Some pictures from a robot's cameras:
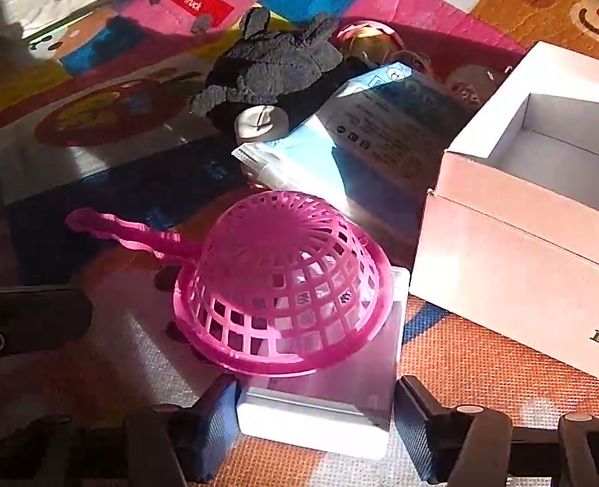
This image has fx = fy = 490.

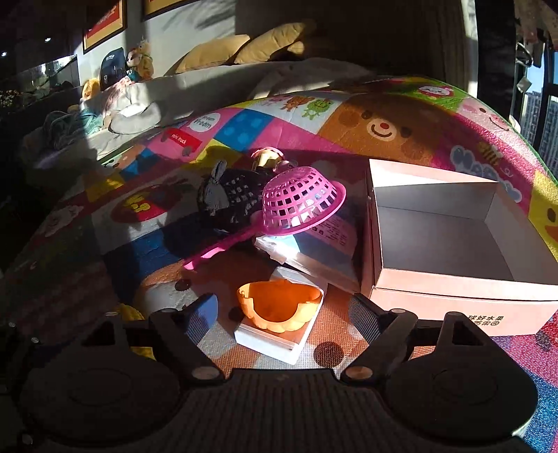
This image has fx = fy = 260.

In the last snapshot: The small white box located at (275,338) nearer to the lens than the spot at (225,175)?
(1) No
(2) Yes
2
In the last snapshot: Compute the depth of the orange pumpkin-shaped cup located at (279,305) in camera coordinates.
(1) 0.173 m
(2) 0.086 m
1
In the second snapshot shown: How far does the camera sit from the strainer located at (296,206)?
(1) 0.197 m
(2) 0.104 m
1
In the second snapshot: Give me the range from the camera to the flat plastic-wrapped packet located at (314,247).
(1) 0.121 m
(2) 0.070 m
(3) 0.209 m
3
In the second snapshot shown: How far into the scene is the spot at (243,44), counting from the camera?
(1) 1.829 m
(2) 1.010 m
2
